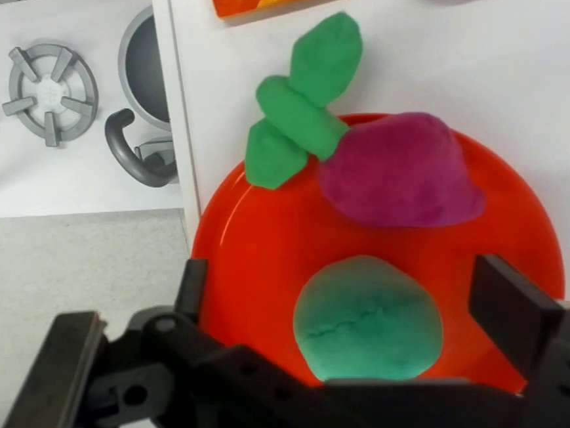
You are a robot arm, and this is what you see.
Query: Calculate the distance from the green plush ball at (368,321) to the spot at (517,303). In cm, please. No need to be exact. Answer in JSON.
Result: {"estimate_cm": 8}
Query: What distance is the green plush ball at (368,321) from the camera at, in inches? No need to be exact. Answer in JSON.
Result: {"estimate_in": 8}
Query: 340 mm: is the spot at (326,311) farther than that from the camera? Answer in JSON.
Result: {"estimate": false}
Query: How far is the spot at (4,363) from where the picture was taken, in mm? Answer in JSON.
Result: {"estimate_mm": 1414}
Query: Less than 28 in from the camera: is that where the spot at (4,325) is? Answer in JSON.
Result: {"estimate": false}
